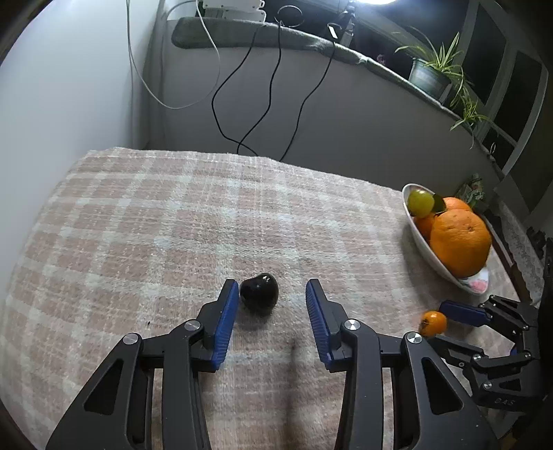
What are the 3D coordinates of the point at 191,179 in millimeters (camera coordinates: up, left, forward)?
(49, 78, 190)

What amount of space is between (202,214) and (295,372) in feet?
0.440

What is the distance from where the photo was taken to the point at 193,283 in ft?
0.419

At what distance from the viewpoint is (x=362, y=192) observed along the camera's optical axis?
0.831ft

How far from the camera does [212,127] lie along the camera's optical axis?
434 mm

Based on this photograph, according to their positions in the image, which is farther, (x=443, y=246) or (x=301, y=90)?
(x=301, y=90)

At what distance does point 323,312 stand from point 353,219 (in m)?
0.148

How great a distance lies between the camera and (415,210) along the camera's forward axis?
19.3cm

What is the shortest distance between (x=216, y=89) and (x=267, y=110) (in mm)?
124

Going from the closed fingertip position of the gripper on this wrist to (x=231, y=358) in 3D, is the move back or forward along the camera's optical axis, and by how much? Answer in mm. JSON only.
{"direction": "back", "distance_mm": 27}

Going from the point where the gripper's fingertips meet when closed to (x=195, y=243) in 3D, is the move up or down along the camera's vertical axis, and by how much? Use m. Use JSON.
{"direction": "up", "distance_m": 0.025}

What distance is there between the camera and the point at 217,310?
0.088 metres

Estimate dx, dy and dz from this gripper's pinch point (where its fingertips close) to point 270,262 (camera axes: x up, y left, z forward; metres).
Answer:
(0.011, 0.001, 0.022)

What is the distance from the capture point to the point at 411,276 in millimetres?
178

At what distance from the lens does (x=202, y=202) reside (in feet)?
0.572

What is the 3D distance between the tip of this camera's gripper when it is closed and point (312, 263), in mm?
45

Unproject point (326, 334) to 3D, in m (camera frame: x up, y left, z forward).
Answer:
(-0.039, -0.020, 0.071)

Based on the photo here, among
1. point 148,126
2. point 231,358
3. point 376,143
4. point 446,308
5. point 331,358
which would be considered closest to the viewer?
point 331,358

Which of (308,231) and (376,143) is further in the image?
(376,143)

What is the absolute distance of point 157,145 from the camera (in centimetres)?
45.9

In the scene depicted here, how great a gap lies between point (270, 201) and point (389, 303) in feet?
0.460

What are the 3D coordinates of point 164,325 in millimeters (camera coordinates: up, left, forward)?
(-56, 63, 104)

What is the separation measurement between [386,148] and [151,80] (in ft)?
2.130

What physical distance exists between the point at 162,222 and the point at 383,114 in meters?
0.570

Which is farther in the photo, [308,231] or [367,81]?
[367,81]

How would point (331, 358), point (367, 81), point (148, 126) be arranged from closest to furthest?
point (331, 358)
point (367, 81)
point (148, 126)

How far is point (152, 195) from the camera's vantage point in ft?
0.542
